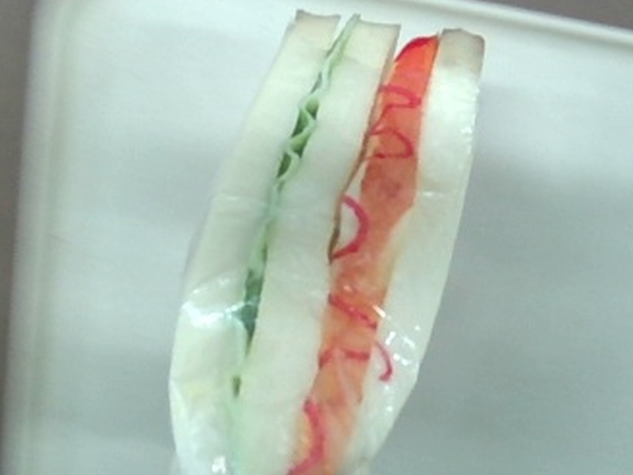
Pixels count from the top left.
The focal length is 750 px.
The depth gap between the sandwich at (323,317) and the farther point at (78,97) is 5.0in.
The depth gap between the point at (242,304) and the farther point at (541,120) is 4.8in.
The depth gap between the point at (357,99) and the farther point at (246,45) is 4.2in.
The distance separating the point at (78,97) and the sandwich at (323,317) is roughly 6.4in.
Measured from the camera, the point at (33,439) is 11.4in away.
